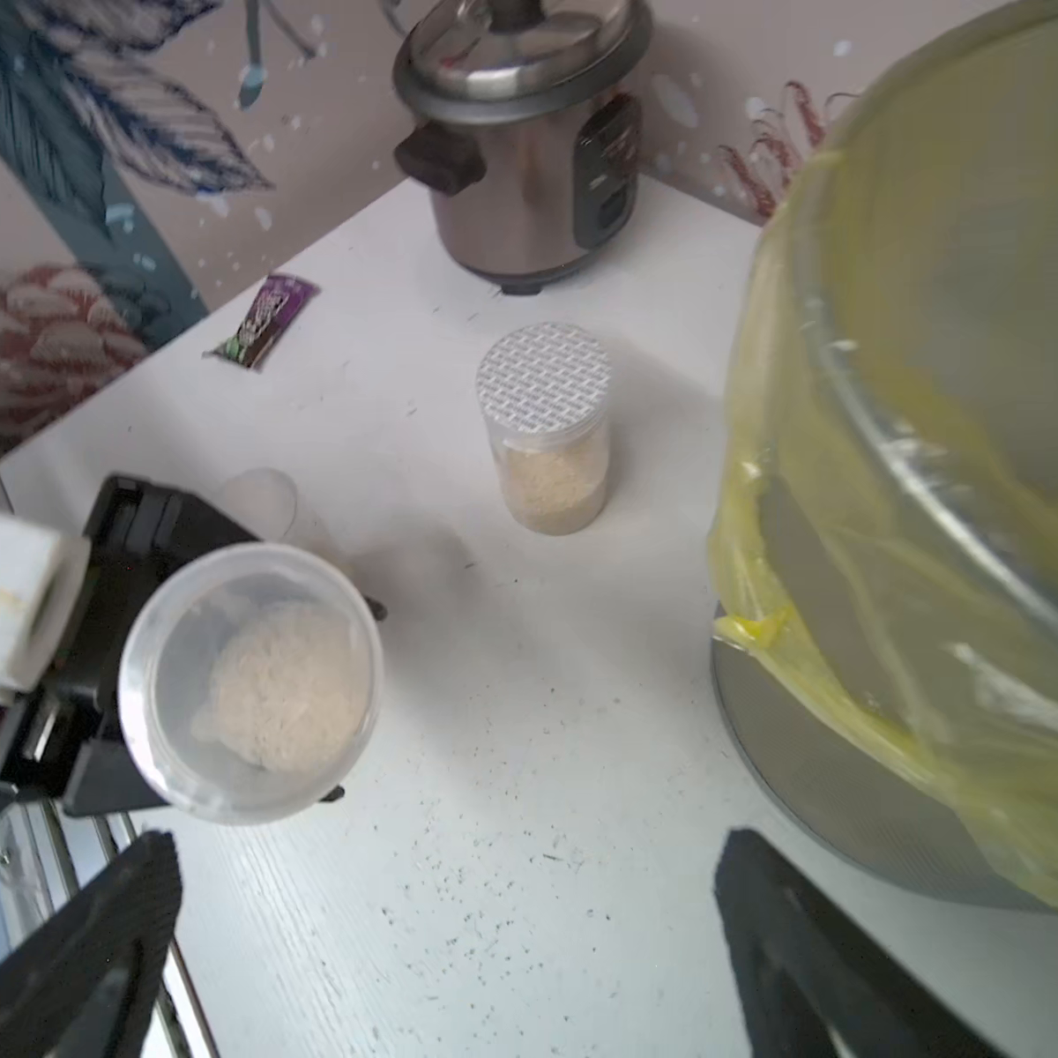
Input: I'm curious how wide the wider jar located at (543, 376) is. Answer in a sentence.
Output: In reality, the wider jar located at (543, 376) is 7 cm wide.
Input: Compute the real length of the wider jar located at (543, 376). Answer in a sentence.
Output: Measured along its longest side, the wider jar located at (543, 376) is about 14 cm.
Input: please estimate depth for the yellow bag located at (978, 446)
Answer in a sentence.
Output: From where the picture was taken, the yellow bag located at (978, 446) is about 12 cm away.
